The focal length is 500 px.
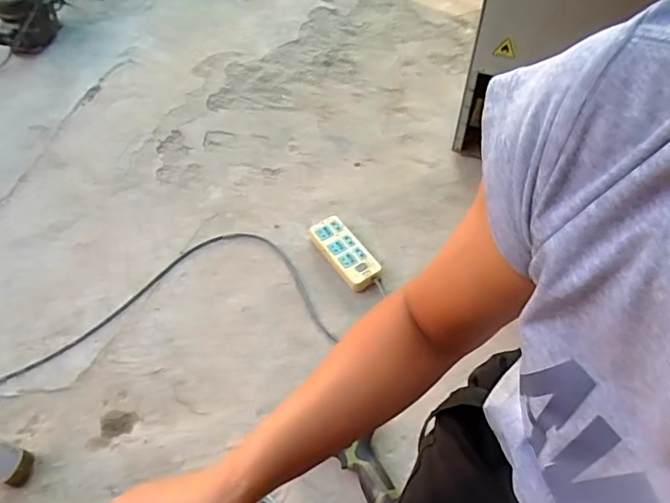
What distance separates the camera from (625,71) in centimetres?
21.4

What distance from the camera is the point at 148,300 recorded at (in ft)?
3.552

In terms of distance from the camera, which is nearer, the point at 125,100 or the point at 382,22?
the point at 125,100

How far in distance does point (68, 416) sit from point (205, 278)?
36.8cm

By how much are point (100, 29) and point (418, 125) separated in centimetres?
111.8

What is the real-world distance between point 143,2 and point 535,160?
195.6 cm

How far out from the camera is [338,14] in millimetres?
1717

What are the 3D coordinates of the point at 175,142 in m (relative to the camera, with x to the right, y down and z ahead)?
(-0.431, -0.295, 1.368)

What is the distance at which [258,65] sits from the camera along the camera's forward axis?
1557mm

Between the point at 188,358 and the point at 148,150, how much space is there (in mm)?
635

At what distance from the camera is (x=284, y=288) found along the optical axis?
110.6cm

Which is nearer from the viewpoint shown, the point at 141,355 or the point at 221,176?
the point at 141,355

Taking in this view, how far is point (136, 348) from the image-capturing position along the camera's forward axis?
3.359 feet

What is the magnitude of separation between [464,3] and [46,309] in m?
1.540

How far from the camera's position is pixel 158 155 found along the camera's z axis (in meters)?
1.345

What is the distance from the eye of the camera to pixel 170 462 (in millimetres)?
893

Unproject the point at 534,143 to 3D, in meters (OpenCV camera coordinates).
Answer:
(0.100, -0.054, 0.249)

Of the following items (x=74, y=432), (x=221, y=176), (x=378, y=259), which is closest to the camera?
(x=74, y=432)

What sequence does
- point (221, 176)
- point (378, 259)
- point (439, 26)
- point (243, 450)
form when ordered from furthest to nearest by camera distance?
1. point (439, 26)
2. point (221, 176)
3. point (378, 259)
4. point (243, 450)

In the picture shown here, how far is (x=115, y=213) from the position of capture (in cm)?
123.4

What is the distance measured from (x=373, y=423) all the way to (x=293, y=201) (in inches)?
33.90

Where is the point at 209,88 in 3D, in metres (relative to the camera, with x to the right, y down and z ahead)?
(-0.369, -0.480, 1.491)

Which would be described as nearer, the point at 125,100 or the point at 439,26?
the point at 125,100
